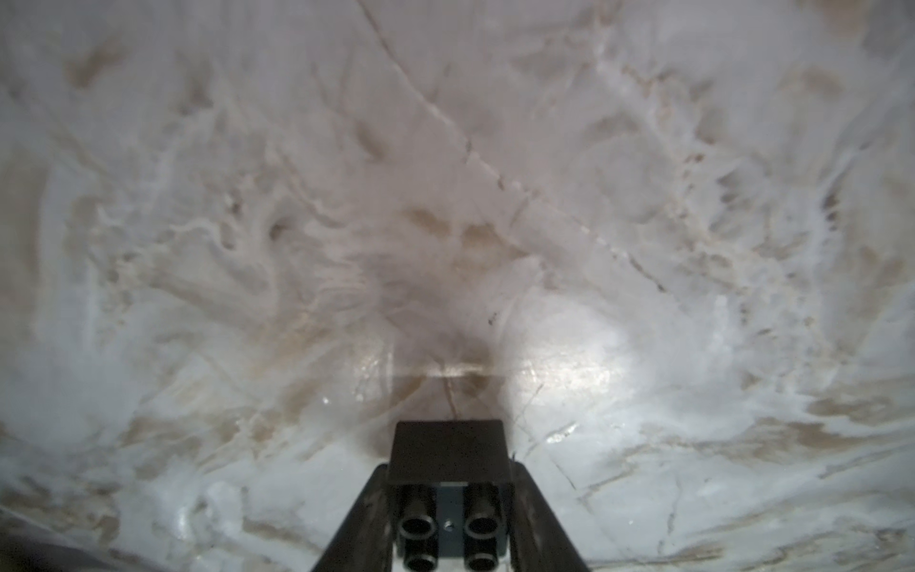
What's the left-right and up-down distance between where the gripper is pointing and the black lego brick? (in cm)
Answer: left 0.1cm, up 1.8cm
